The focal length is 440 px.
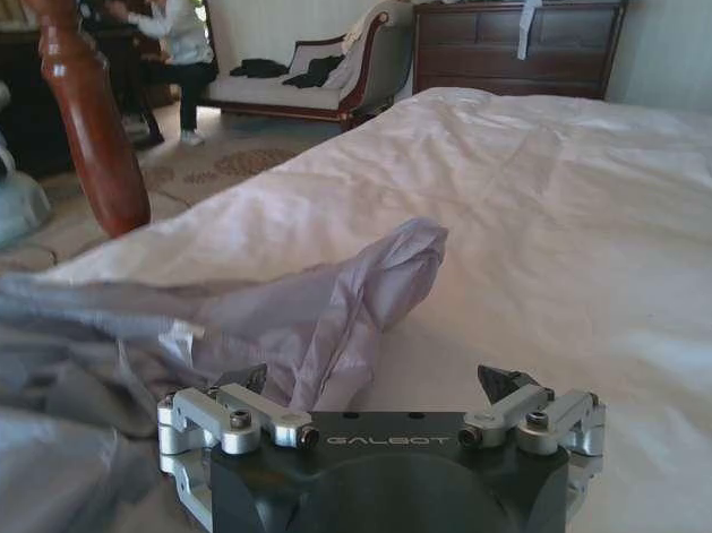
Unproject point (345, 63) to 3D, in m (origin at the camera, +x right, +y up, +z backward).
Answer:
(-0.068, 1.339, -2.933)

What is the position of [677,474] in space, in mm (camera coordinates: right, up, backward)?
(218, -142, -299)

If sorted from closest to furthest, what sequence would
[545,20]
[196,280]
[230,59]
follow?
[196,280], [545,20], [230,59]

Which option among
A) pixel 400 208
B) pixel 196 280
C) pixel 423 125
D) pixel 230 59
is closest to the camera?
pixel 196 280

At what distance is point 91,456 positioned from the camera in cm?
25.7

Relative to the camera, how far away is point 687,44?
264.2 cm

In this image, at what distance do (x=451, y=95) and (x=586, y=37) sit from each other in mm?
1586

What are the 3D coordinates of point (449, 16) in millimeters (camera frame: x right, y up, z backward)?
(570, 1519, -2694)

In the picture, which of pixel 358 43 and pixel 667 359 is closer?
pixel 667 359

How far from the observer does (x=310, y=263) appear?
0.543 m

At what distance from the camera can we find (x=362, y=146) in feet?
3.127

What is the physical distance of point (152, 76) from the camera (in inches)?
138.98

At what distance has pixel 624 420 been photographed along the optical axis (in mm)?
341

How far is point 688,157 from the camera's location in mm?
864

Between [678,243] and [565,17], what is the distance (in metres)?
2.431

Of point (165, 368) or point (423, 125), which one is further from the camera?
point (423, 125)

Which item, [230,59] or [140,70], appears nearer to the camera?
[140,70]

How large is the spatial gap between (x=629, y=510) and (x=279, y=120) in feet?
13.451

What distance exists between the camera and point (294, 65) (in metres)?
3.712

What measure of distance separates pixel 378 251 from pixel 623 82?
326.0cm

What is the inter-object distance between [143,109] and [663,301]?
12.168ft

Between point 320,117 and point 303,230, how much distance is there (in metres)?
2.718

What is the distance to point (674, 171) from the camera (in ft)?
2.647
